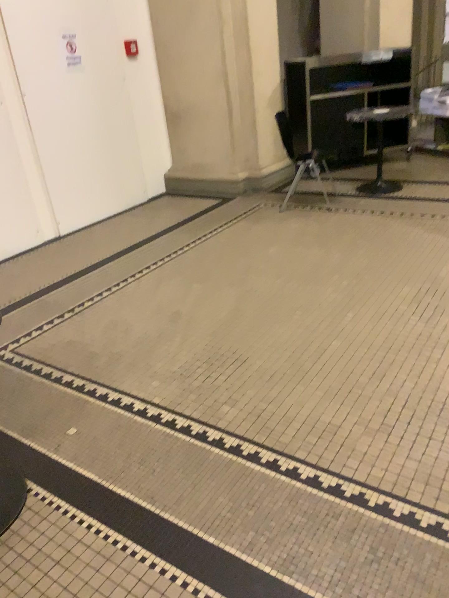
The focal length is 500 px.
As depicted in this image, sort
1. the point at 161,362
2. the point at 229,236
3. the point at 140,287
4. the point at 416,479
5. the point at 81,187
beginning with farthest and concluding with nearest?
the point at 81,187 → the point at 229,236 → the point at 140,287 → the point at 161,362 → the point at 416,479

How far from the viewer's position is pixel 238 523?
1.58 metres

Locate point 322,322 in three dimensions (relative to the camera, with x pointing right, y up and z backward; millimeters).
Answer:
(539, -162, -2693)

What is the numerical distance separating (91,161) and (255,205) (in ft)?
5.39

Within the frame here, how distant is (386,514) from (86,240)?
3580mm

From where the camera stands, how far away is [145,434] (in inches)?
79.9

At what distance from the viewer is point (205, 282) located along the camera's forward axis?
3342mm

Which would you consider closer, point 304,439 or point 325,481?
point 325,481

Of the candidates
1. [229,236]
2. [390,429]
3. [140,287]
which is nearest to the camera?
[390,429]

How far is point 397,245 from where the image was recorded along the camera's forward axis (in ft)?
11.8

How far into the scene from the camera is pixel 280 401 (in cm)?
212

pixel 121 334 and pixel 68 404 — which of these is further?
pixel 121 334

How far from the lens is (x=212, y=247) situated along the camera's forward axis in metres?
3.94

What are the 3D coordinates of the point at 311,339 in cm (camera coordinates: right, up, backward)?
(45, -24, -256)

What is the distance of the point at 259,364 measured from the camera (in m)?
2.39

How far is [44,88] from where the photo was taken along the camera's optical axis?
13.9 ft

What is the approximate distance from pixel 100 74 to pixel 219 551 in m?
4.47

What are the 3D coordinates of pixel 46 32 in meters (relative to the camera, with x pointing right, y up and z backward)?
(-1.49, 2.19, -4.18)

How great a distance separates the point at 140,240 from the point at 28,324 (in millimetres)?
1481

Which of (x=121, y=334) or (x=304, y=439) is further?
(x=121, y=334)

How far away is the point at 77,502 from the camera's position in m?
1.74

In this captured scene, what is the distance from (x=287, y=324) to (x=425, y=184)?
3.04 meters

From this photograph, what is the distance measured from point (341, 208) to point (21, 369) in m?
3.12
